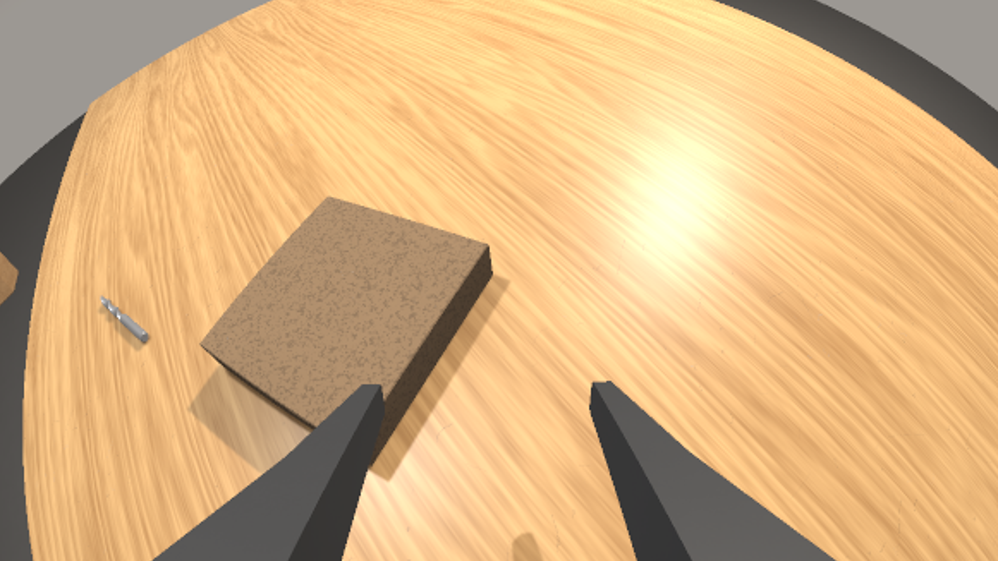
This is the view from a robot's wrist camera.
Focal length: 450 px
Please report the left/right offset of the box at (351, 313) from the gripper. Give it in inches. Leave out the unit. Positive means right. -3.1
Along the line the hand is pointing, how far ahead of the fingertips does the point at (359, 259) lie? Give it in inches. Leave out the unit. 6.1
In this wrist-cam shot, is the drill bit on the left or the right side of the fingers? left
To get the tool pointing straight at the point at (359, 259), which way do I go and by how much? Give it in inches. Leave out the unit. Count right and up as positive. (-3.2, 0.5)
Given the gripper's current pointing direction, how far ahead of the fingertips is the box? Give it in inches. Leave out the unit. 4.8
